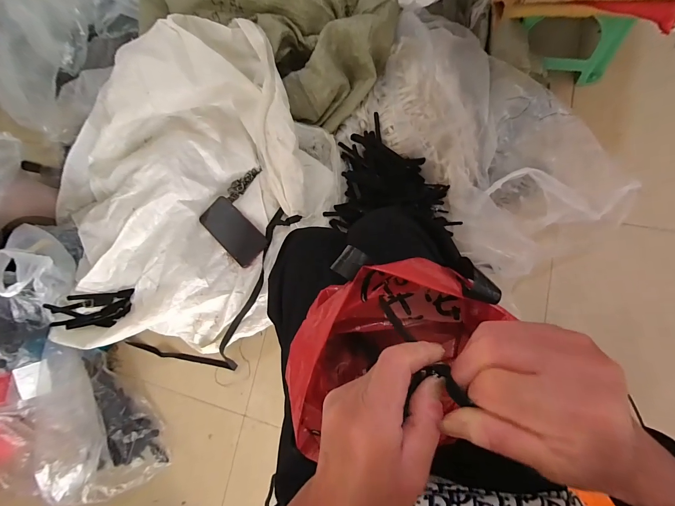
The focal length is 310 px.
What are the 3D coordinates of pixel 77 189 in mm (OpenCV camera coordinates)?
(-752, -185, 897)

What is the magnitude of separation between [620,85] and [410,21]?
0.53 meters

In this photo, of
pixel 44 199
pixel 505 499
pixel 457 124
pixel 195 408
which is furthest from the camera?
pixel 44 199

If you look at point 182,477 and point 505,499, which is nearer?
point 505,499

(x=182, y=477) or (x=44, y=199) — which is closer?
(x=182, y=477)

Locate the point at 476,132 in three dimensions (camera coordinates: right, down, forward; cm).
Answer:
(27.9, -24.1, 62.3)

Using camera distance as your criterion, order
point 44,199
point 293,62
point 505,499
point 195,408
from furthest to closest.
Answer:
1. point 44,199
2. point 195,408
3. point 293,62
4. point 505,499

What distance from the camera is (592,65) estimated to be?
69.2 centimetres

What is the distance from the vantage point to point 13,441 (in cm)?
70.5

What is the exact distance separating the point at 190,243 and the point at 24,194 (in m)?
0.56

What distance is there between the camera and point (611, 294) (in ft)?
2.13

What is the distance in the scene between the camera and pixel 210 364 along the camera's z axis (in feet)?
2.61

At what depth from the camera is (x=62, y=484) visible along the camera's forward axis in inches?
25.93

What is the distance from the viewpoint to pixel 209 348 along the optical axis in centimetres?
67.3

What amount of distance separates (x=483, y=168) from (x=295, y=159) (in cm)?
38.3

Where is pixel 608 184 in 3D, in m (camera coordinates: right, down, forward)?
(0.510, -0.129, 0.585)

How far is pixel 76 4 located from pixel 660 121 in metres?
1.48

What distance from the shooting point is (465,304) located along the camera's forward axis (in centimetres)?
31.5

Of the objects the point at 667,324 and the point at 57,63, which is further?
the point at 57,63

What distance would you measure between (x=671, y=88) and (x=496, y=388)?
0.98m

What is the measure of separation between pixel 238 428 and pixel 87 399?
1.162ft

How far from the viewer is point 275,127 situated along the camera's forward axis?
0.60 meters

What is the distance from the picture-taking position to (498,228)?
0.62 meters
